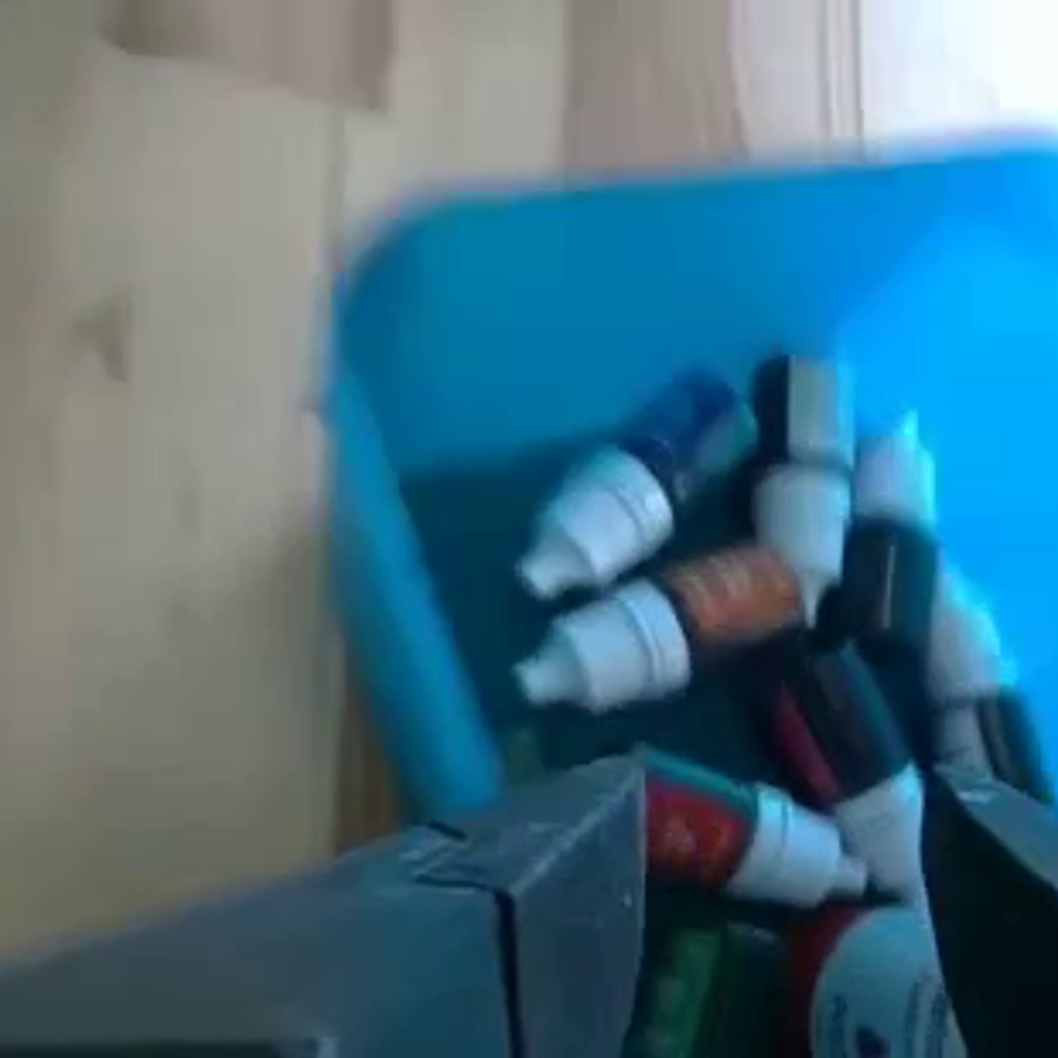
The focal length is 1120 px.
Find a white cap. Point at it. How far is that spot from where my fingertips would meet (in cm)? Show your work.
Where the fingertips would meet: at (804, 804), depth ≈ 10.9 cm
White cap: at (609, 513), depth ≈ 17.4 cm
Ahead = object depth − fingertip depth = 17.4 − 10.9 = 6.5 cm
Right of the fingertips ≈ -2.4 cm
Down from the fingertips ≈ -3.4 cm
Distance = √(ahead² + right² + down²) = √(6.5² + (-2.4)² + (-3.4)²) = 7.7 cm
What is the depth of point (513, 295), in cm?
14.0
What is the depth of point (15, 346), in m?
0.16
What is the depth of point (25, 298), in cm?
16.0
